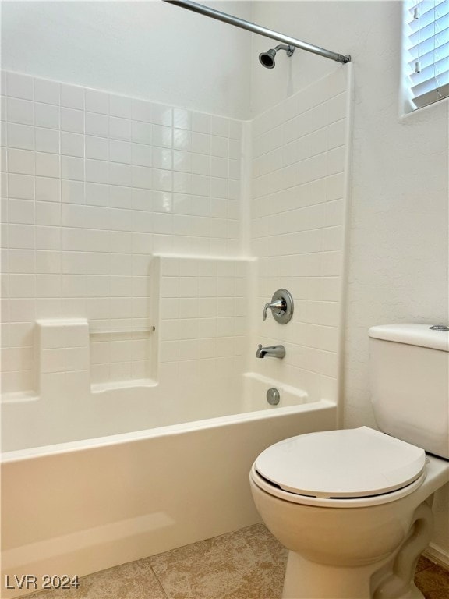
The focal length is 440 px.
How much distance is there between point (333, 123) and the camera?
1.78 meters

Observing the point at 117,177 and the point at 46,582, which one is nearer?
the point at 46,582

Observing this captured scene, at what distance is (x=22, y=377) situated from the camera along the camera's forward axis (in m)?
1.87

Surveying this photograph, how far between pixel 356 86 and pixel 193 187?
869 mm

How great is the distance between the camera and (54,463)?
1266 mm

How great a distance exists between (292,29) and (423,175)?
3.66 feet

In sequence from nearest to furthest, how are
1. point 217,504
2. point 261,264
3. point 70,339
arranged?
1. point 217,504
2. point 70,339
3. point 261,264

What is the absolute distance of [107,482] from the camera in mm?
1339

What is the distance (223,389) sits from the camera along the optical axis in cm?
221

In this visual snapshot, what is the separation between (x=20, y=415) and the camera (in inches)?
71.0

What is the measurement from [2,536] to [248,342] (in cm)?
136

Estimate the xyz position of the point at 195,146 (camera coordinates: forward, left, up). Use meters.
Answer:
(2.18, 0.15, 0.77)

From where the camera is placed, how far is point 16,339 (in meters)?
1.85

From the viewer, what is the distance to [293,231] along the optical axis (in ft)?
6.58

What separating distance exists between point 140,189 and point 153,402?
1010 mm

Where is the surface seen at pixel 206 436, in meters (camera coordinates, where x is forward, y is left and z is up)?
(1.49, 0.06, -0.47)

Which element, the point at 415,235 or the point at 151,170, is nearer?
the point at 415,235

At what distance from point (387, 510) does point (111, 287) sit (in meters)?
1.45

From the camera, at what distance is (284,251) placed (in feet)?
6.76

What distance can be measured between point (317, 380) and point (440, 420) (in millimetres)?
665

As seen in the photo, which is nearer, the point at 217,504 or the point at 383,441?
the point at 383,441

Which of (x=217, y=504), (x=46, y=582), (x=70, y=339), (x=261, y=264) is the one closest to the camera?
(x=46, y=582)

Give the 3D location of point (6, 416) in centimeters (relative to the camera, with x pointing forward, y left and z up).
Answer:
(178, 89, -47)
